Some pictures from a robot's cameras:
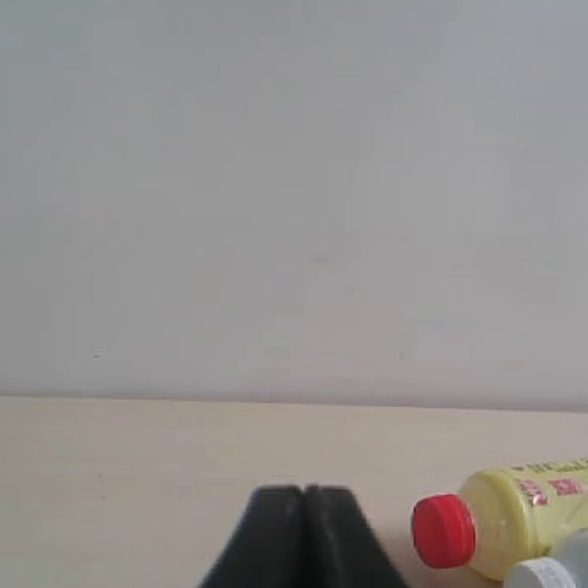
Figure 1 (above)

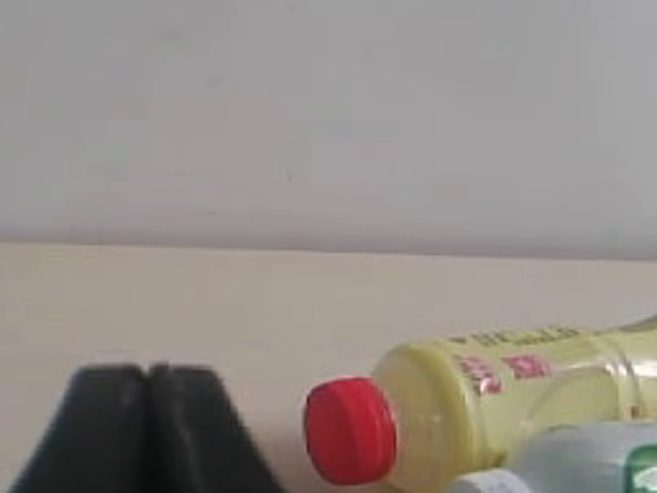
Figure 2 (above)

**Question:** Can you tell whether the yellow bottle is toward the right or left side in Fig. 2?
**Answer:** right

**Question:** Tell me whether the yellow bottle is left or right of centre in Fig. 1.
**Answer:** right

